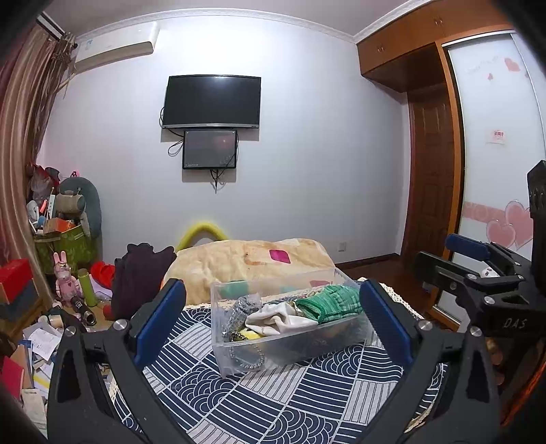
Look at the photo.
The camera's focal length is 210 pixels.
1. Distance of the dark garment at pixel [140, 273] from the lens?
26.1 in or so.
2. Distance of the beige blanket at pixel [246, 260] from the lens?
32.1 in or so.
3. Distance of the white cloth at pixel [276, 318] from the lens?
10.4 in or so.
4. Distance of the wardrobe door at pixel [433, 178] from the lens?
65.6 in or so.
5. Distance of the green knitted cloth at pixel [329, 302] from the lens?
11.3 in or so.
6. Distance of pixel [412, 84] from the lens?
61.1 in or so.
